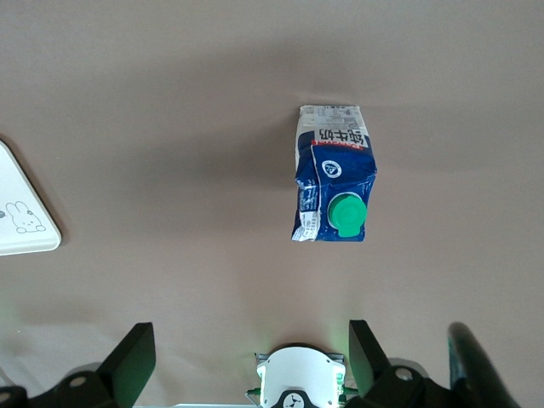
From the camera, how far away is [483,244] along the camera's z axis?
508 mm

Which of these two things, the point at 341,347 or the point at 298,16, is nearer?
the point at 298,16

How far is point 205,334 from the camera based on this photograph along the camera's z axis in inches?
27.40

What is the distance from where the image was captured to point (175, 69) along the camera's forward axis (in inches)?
16.70

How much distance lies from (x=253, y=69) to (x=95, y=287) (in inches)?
20.89

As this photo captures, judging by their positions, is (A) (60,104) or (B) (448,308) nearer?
(A) (60,104)

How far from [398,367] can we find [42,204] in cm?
62.5

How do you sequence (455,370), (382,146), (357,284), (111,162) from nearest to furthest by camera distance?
(455,370)
(382,146)
(111,162)
(357,284)

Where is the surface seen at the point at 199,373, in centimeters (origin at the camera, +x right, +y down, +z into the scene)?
(-17.2, 40.2, 77.5)

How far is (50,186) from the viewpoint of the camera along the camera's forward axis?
0.54 metres

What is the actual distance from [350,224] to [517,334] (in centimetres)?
55.0

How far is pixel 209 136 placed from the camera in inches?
18.38

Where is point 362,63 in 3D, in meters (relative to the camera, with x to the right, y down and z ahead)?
(0.109, -0.170, 0.397)

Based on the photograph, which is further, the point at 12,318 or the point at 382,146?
the point at 12,318

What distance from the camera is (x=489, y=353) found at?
63.4 centimetres

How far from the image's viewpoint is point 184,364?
30.11 inches

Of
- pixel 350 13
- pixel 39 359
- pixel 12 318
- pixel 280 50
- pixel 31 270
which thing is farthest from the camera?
pixel 39 359

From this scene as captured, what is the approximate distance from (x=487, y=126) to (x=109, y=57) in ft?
1.62

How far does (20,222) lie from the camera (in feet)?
1.91

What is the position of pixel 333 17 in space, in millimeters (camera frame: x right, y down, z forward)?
(70, -214, 376)

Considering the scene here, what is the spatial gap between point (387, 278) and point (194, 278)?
1.141 feet

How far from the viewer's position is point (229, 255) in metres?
0.57

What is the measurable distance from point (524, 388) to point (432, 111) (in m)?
0.65
